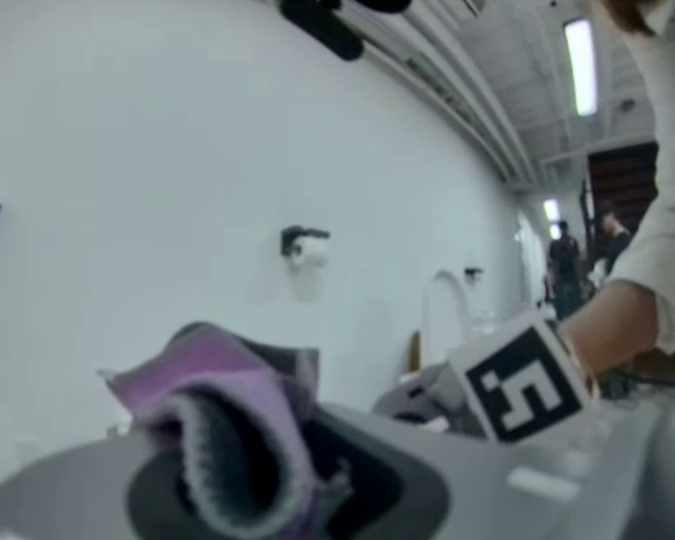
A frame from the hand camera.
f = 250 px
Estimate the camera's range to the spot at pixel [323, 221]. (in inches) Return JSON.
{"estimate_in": 41.1}

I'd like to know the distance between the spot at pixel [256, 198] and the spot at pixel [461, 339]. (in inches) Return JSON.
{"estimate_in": 44.1}

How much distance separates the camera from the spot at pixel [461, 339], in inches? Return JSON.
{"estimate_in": 45.7}

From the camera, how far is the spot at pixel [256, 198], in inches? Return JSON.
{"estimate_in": 33.2}

